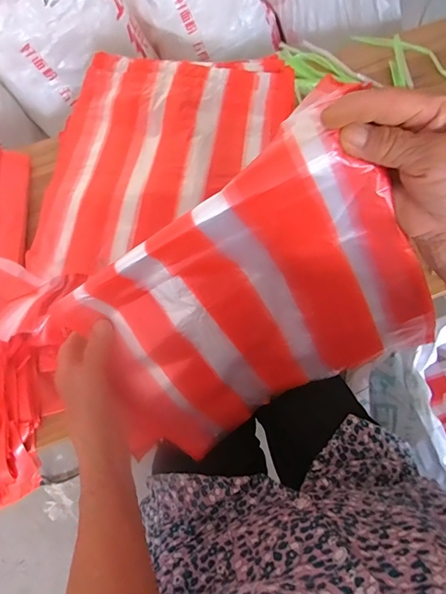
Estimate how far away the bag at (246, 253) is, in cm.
36.3
